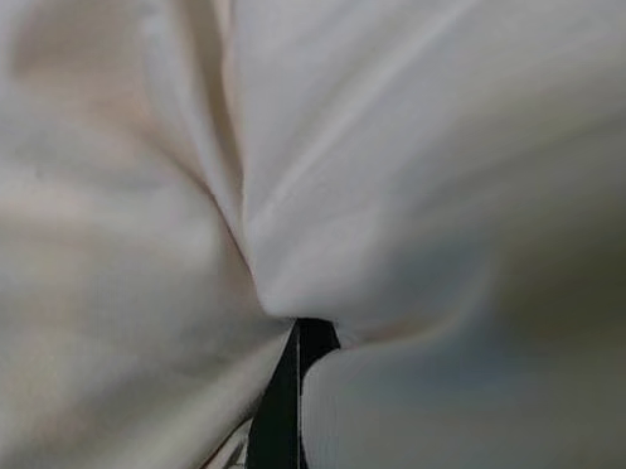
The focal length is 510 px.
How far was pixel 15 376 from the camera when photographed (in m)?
0.073

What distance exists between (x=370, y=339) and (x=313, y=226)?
0.017 metres

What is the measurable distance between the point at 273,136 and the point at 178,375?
40mm

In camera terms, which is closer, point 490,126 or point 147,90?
point 490,126

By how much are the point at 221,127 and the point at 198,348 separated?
0.116 feet

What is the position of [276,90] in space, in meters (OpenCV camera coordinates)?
(-0.005, -0.020, 0.072)

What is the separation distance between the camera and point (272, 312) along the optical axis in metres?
0.078

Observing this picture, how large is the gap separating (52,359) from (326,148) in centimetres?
5.1

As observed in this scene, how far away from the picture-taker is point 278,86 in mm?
72

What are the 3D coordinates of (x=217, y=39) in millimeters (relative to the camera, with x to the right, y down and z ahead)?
(-15, -31, 81)

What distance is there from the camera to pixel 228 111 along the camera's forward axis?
8.1 centimetres

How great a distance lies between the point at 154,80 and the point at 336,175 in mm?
38

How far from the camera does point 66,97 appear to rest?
0.083 m

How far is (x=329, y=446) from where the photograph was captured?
0.207 feet

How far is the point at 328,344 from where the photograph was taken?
72mm

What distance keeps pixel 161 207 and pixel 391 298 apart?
0.135ft

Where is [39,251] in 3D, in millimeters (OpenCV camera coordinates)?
(-43, 3, 79)

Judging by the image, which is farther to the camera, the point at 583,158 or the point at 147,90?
the point at 147,90

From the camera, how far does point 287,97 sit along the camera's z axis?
0.232ft

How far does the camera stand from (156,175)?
0.083m

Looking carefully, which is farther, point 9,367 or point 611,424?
point 9,367
